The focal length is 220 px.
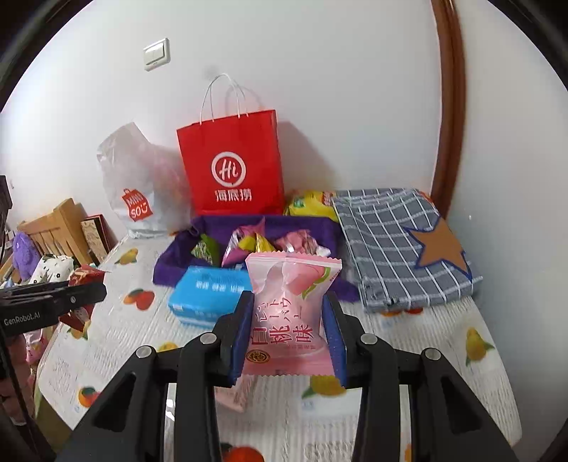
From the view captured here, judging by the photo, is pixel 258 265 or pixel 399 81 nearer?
pixel 258 265

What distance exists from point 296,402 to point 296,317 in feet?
0.620

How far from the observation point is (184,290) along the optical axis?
0.302 metres

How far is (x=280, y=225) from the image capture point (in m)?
0.516

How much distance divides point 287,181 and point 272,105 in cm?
21.8

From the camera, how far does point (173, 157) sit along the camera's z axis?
563 millimetres

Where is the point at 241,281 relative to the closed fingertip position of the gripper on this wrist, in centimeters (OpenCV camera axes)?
(-7.0, 2.3, 18.3)

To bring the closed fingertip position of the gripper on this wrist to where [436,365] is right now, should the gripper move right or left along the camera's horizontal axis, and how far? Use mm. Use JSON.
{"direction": "right", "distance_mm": 54}

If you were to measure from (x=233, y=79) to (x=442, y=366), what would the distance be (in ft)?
2.088

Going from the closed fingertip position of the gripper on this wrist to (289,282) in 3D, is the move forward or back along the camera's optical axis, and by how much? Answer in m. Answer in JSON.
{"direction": "back", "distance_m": 0.019}

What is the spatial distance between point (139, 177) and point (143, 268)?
21.9 cm

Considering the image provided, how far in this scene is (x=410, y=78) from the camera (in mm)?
398

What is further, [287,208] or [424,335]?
[287,208]

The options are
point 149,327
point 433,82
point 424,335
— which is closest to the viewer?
point 424,335

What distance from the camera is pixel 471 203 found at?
16.67 inches

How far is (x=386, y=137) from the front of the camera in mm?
507

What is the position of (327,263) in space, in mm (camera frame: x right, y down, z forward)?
(21, 12, 114)

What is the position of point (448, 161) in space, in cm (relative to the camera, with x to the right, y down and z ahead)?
(46.2, -23.1, 47.5)

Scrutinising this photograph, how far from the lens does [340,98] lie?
1.516ft

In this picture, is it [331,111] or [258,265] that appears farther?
[331,111]

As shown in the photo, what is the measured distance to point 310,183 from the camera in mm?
601

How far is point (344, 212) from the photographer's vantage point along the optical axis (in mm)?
457

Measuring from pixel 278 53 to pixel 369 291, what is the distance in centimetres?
57.3

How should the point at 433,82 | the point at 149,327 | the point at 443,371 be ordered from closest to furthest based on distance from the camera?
the point at 443,371, the point at 149,327, the point at 433,82

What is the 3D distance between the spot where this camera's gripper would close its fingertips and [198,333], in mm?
249

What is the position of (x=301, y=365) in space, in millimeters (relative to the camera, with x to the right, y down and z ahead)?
(7, 66, 103)

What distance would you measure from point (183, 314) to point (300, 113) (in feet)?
1.705
